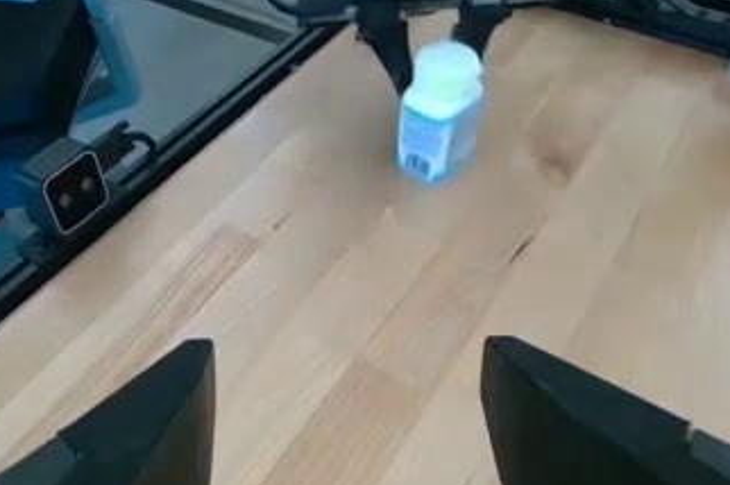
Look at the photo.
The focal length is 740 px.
In this image, the bottle sits on the gripper's right.
The range from the camera to the bottle is 0.469 m.
